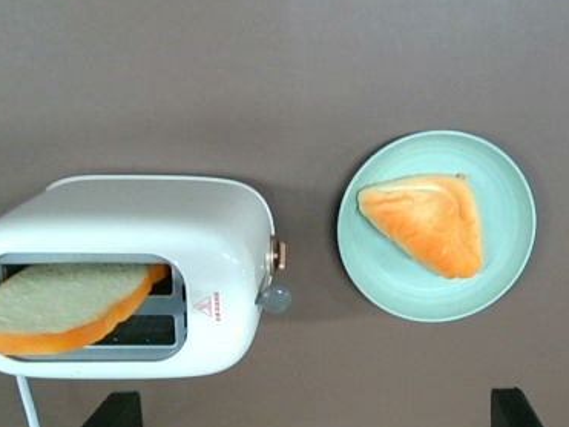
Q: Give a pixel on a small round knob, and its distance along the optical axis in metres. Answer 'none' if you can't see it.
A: (278, 255), 0.571 metres
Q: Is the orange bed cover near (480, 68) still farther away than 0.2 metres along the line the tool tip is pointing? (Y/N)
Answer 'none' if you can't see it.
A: none
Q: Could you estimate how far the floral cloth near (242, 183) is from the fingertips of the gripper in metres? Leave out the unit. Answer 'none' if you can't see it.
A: none
